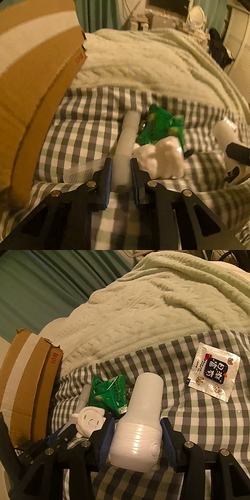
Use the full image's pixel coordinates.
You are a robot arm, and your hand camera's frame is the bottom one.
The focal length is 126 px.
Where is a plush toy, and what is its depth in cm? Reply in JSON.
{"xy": [88, 420], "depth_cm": 16.2}
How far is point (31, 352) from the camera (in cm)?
20.3
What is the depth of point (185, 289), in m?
0.20
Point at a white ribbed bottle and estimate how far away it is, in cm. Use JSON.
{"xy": [144, 414], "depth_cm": 10.1}
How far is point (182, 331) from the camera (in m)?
0.16
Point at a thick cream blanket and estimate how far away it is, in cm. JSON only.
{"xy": [158, 311], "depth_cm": 19.9}
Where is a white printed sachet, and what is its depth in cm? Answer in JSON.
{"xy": [213, 370], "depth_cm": 13.9}
